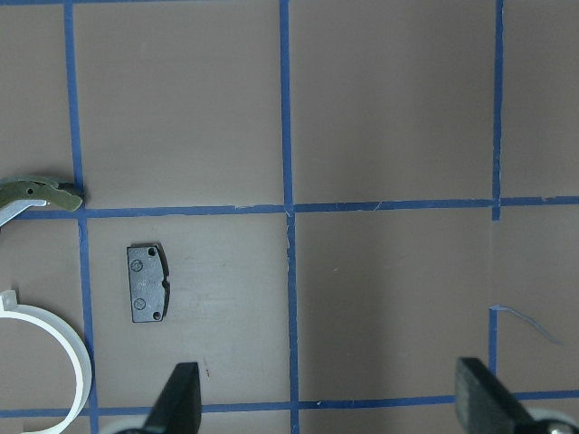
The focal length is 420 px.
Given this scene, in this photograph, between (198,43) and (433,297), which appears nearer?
(198,43)

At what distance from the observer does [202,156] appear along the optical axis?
48.1 cm

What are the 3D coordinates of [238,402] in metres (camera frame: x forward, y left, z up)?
(0.506, 0.065, -0.222)

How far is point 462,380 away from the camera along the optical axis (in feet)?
0.455

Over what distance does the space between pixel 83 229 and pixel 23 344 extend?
15.8 centimetres

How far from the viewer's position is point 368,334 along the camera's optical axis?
19.79 inches

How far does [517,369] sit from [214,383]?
1.208ft

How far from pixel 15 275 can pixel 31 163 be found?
132mm

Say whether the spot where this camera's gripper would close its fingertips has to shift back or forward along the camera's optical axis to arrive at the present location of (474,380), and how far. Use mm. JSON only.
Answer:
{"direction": "back", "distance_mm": 31}

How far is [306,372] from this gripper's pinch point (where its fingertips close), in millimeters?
368

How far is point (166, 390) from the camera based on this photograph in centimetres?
12.4

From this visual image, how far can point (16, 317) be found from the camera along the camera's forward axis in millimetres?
465

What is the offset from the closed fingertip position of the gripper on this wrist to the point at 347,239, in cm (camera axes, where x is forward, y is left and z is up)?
(33.2, -5.3, 3.3)

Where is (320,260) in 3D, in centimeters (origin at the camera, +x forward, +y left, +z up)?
(49.4, -3.4, -5.0)

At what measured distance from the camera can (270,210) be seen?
19.20 inches

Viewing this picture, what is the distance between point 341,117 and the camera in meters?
0.481

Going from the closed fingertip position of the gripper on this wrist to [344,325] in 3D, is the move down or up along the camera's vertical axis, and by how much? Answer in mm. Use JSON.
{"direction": "down", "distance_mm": 70}

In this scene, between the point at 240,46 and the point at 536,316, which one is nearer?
the point at 240,46

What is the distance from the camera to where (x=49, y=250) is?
0.486 meters

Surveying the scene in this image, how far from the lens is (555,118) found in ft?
1.594

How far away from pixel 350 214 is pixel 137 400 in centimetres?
33.8

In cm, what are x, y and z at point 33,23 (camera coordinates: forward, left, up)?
(46.5, 28.7, 21.7)

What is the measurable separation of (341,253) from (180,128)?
0.235 metres

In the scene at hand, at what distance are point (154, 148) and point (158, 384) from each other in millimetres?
280
